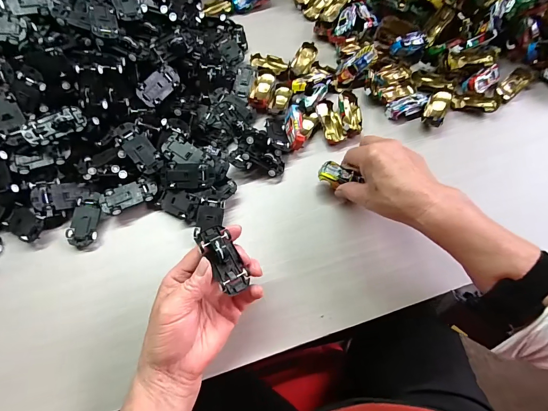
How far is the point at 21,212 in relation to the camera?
0.387 meters

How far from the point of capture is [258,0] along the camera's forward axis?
55.2 centimetres

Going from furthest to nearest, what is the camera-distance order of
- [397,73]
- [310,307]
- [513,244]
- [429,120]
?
[397,73], [429,120], [310,307], [513,244]

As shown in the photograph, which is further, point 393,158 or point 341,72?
point 341,72

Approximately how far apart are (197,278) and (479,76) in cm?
48.1

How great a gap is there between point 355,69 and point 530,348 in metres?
0.389

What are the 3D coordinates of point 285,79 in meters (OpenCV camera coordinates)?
(0.017, -0.187, 0.484)

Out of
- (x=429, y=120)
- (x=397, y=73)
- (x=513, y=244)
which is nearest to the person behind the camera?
(x=513, y=244)

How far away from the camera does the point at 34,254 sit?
1.230 ft

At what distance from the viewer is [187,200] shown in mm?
390

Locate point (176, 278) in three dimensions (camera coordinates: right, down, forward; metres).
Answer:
(-0.090, 0.067, 0.301)

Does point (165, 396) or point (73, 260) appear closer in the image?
point (165, 396)

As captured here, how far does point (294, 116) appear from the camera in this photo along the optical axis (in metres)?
0.435

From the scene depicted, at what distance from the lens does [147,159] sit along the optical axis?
392 mm

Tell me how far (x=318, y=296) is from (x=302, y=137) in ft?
0.652

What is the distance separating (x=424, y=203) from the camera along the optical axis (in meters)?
0.298

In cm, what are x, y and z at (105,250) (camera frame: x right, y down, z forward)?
(-19.7, 5.3, 38.2)

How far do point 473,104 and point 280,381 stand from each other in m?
0.536

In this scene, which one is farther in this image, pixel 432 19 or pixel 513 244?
pixel 432 19

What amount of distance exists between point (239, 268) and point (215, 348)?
7.8 centimetres

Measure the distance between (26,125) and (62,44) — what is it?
0.106m

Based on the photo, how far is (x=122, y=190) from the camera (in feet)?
1.289

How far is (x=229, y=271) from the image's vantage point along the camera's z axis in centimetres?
29.8
